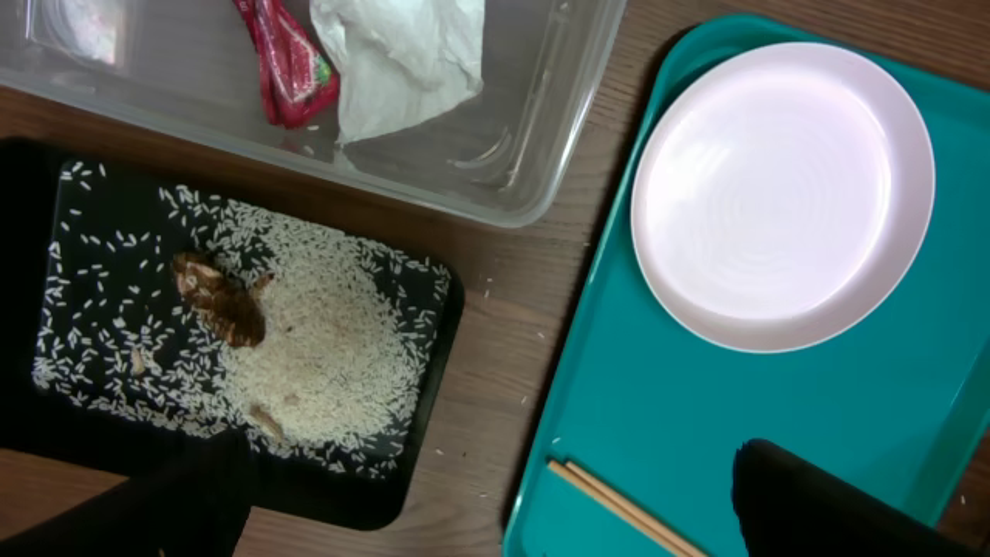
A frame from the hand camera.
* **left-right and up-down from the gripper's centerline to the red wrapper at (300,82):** Left by 10.8 centimetres; up by 4.8 centimetres.
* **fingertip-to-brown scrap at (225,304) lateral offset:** Left by 16.5 centimetres.
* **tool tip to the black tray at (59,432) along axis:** 18.0 centimetres.
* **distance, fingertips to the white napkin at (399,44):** 23.6 centimetres.
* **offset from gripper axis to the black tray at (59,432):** Left by 28.9 centimetres; down by 16.3 centimetres.
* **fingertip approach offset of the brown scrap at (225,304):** 19.6 centimetres.
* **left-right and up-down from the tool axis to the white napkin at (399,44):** Left by 5.1 centimetres; up by 6.8 centimetres.
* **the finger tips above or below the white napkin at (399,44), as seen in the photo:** Below.
